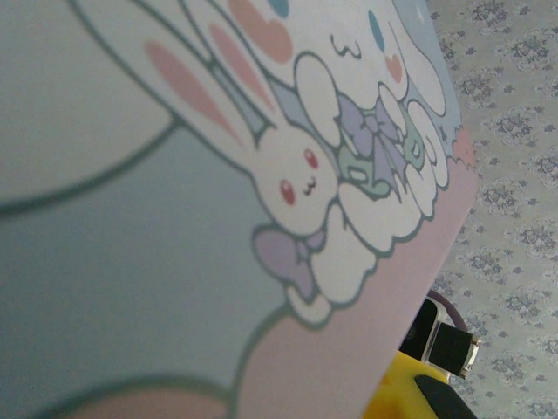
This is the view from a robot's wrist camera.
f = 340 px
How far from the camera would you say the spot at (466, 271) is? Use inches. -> Approximately 22.9 inches.
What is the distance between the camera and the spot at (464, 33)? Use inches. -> Approximately 21.8 inches.
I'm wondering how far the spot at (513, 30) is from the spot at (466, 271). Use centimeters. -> Approximately 39.0 centimeters.
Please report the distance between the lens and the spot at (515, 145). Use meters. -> Approximately 0.538 meters.
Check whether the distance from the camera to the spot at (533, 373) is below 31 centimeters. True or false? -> False.
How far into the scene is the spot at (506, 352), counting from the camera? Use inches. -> Approximately 22.3 inches.
